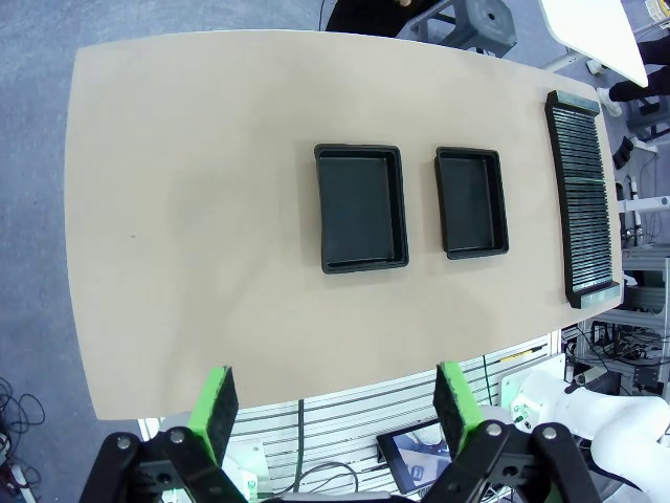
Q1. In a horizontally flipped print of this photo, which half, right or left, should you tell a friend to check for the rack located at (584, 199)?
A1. Left

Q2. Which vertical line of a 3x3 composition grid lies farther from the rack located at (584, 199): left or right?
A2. Left

